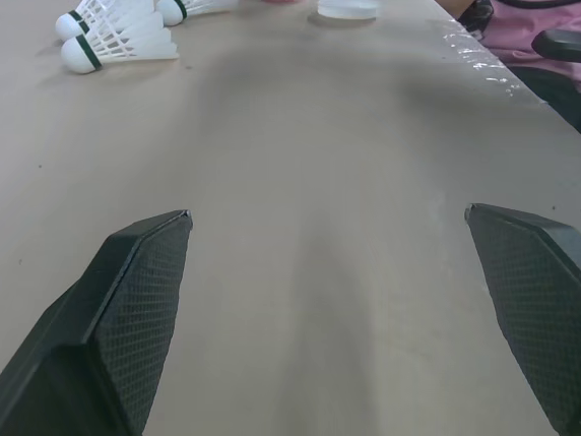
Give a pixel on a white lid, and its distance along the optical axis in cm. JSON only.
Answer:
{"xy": [347, 7], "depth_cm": 41.2}

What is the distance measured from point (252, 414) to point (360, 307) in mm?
55

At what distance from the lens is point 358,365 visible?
135 mm

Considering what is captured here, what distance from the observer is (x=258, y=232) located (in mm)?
180

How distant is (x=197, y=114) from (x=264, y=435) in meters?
0.199

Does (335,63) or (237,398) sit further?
(335,63)

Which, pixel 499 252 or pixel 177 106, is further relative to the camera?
pixel 177 106

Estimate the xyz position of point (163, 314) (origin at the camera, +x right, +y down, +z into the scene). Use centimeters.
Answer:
(-2.5, 1.9, 8.0)

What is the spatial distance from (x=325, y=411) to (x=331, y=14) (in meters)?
0.402

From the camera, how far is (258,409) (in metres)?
0.123

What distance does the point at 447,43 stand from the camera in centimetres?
36.9

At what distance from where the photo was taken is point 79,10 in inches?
12.66

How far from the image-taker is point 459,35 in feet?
1.278

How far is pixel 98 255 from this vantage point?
69 mm

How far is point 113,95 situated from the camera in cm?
27.8

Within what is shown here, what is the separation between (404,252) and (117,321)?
0.134 m

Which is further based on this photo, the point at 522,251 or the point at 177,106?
the point at 177,106

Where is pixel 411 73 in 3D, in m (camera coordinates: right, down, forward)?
(0.096, -0.114, 0.312)
